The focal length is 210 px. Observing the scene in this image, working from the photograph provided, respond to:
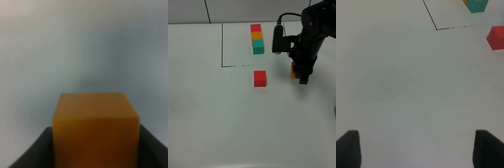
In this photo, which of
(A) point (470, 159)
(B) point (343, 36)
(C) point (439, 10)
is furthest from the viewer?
(C) point (439, 10)

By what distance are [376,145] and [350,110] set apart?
0.267ft

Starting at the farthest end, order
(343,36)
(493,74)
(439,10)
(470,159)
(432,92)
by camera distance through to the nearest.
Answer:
(439,10) > (343,36) > (493,74) > (432,92) > (470,159)

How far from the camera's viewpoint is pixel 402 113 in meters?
0.383

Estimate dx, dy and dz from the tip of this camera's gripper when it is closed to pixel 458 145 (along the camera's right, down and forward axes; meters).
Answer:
(0.064, 0.072, 0.232)

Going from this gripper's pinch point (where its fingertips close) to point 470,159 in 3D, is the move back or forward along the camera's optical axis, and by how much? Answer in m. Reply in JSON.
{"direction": "forward", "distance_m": 0.220}

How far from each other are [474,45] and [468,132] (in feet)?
0.739

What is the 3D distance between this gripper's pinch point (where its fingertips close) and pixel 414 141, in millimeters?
238

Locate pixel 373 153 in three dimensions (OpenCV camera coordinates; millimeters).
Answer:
(-74, 110, 333)

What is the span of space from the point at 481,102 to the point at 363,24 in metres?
0.333

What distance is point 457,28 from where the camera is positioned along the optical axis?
539 mm

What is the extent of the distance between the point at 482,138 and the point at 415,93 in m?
0.305

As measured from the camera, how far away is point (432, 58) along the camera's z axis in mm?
473

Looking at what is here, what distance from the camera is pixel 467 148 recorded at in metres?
0.354

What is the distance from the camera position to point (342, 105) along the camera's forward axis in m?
0.381

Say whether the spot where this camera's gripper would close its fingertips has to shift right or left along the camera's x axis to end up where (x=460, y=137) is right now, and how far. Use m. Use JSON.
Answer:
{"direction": "right", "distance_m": 0.069}

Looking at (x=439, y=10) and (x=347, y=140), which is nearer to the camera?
(x=347, y=140)

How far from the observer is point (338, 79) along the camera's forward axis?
41.6 cm

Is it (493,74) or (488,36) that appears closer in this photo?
(493,74)

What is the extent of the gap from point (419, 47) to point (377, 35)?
0.349ft

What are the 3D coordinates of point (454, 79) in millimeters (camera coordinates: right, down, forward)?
(71, -8, 440)

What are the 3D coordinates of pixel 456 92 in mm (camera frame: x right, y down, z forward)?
(71, 18, 421)

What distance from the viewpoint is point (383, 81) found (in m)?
0.423

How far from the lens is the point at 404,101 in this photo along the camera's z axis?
1.305 ft

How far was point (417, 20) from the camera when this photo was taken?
54.7 cm

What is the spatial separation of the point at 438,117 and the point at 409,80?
0.099 meters

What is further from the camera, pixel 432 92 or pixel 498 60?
pixel 498 60
